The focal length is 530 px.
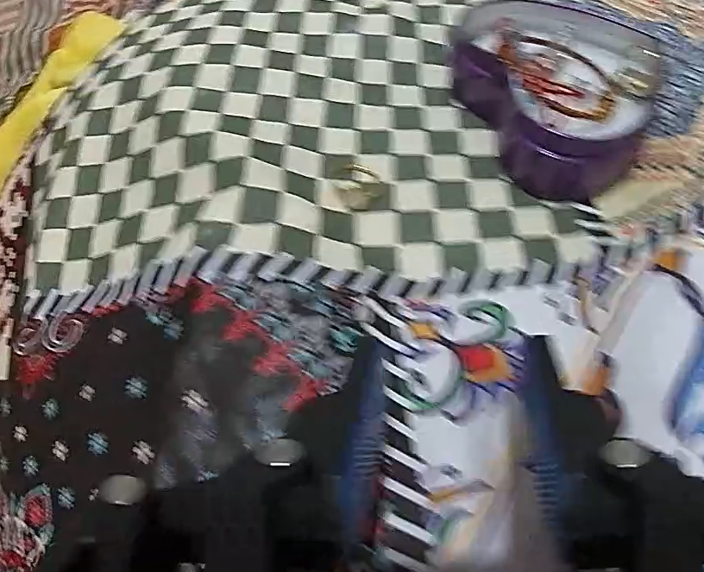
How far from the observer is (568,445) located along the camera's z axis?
8.1 centimetres

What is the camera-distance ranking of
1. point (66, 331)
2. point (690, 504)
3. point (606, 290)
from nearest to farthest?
point (690, 504) < point (606, 290) < point (66, 331)

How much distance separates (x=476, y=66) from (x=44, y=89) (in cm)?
33.9

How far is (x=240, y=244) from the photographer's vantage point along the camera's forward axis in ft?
0.576

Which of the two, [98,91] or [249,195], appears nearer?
[249,195]

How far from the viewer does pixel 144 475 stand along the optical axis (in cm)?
13.8

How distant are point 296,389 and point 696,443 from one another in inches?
4.27

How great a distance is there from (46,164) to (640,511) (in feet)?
0.884

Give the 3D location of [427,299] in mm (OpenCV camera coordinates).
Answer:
(25, 5, 177)

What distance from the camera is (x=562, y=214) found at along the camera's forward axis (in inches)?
7.60

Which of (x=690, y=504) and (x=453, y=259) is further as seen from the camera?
(x=453, y=259)

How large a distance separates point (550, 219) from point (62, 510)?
202mm

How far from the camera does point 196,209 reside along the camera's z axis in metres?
0.188

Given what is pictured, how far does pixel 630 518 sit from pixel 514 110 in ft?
0.517

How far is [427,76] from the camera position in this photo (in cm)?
23.6

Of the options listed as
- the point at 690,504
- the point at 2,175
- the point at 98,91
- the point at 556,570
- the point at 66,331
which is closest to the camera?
the point at 690,504

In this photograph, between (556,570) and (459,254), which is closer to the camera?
(556,570)

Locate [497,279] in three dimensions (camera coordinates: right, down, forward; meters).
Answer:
(0.050, -0.002, 0.179)

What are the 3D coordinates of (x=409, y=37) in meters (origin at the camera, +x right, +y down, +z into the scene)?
(0.025, -0.122, 0.241)

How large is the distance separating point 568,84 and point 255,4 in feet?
0.540

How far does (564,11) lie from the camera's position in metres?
0.215

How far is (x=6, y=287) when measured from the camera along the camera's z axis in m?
0.225

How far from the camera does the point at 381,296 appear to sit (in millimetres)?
176
